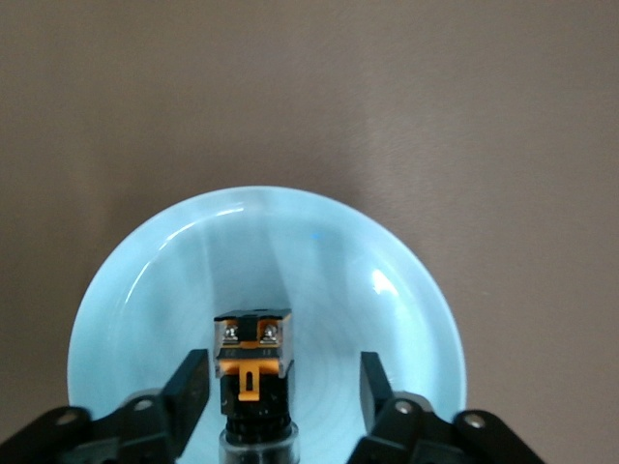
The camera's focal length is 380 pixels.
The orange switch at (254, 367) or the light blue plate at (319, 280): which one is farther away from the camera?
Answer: light blue plate
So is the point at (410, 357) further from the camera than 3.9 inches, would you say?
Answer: yes
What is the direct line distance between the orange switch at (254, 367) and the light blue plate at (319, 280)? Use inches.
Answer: 2.0
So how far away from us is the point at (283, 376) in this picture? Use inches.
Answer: 6.1
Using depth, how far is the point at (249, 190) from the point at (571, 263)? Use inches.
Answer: 6.2
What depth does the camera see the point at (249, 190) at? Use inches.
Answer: 6.5
